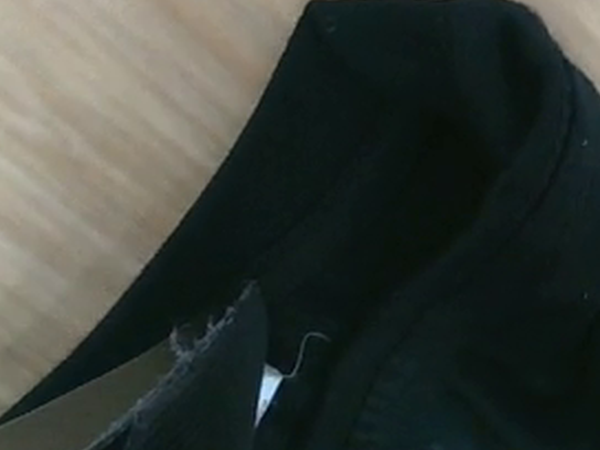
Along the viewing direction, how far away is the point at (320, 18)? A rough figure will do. 137 millimeters
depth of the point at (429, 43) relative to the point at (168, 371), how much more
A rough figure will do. 26 millimeters
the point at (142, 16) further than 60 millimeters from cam yep
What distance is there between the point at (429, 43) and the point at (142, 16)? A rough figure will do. 45 millimeters
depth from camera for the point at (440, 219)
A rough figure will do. 147 millimeters
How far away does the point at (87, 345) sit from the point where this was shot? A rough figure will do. 154 millimeters
